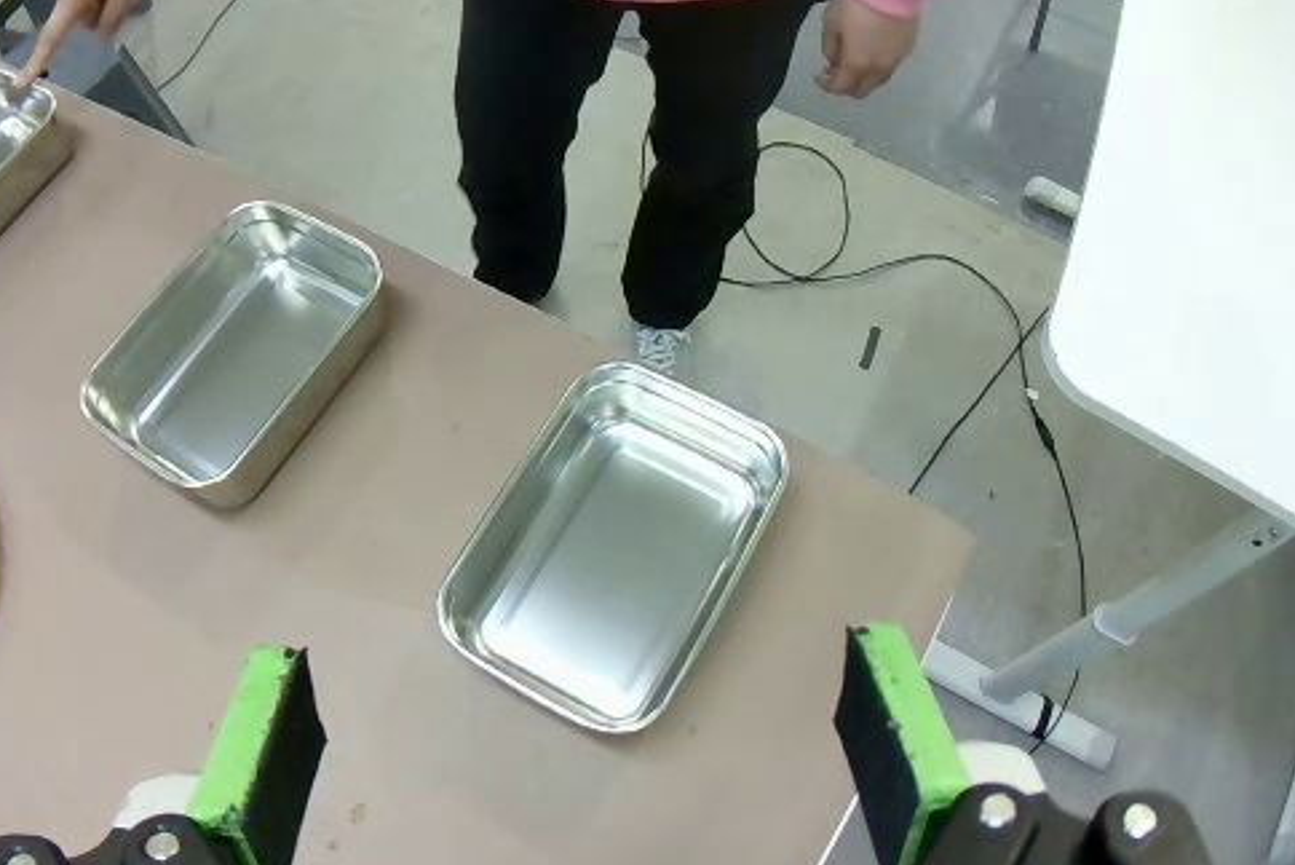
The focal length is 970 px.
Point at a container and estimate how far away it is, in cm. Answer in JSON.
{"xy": [595, 577], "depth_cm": 53.7}
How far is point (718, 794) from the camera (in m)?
0.47
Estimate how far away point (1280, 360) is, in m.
0.58
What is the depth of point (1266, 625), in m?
1.29
